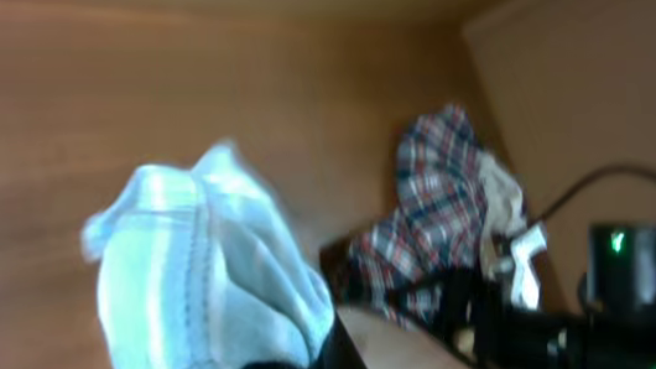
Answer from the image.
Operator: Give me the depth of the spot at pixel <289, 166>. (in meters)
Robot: 0.48 metres
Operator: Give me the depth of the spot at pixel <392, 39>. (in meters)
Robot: 0.66 metres
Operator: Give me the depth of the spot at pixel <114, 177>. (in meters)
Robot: 0.37 metres
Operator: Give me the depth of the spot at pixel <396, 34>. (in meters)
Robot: 0.67 metres
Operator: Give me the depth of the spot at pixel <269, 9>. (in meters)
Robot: 0.52 metres
